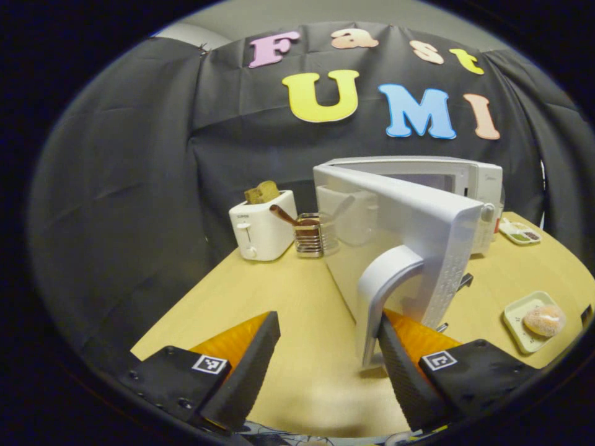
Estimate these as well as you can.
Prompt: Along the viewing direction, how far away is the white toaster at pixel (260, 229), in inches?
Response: 20.1

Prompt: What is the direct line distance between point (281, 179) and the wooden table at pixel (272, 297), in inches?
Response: 23.5

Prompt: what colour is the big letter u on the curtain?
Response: the letter u is yellow.

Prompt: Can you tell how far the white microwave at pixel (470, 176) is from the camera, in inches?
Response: 12.1

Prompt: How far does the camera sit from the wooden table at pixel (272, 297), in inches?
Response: 15.8

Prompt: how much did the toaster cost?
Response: i can't tell from the photo what the toaster cost.

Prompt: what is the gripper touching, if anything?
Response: the microwave door's handle

